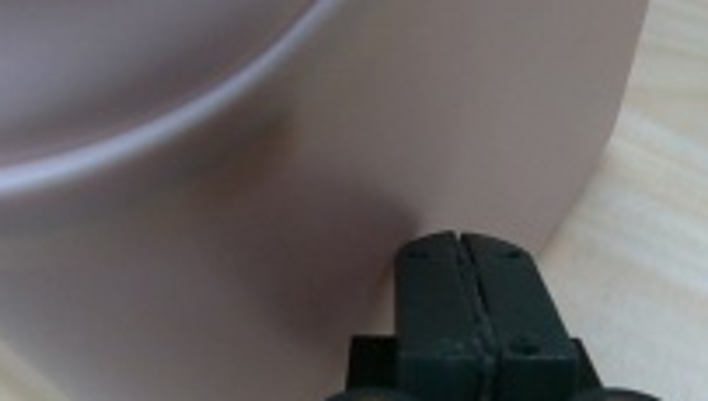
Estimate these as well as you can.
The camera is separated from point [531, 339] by 7.9 cm.
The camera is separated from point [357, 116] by 8.0 cm.
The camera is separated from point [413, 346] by 7.8 cm.
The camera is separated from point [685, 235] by 19.0 cm.
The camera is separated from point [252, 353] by 9.2 cm.
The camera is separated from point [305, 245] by 8.5 cm.
